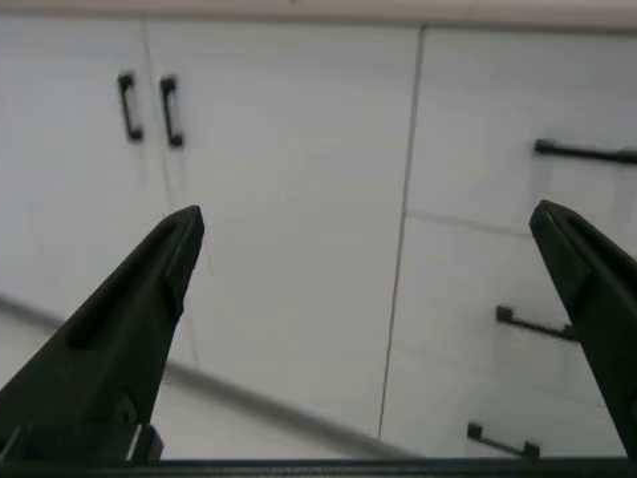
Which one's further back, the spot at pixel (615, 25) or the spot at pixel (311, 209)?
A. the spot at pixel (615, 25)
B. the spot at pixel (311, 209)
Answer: B
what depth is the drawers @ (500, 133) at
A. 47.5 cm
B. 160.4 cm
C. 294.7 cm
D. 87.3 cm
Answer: A
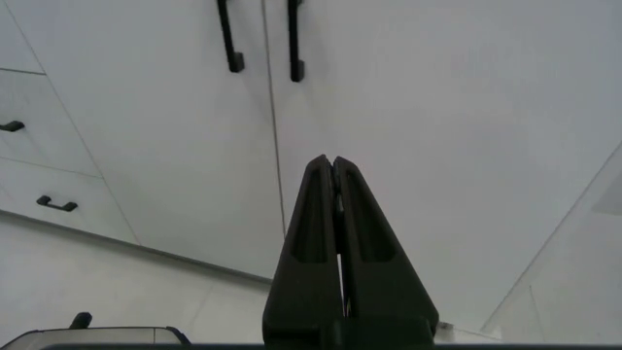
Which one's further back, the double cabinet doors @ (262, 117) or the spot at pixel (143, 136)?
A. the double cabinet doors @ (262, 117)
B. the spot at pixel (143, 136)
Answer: B
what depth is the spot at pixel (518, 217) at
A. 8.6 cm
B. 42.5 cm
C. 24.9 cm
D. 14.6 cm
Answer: B
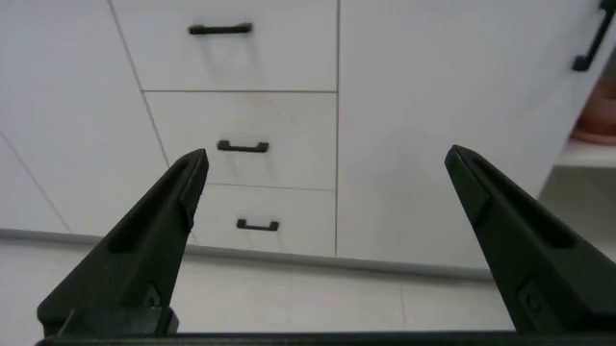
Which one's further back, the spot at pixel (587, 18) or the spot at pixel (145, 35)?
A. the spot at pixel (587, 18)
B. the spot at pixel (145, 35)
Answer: B
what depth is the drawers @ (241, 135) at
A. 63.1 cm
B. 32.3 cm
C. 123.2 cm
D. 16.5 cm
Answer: A
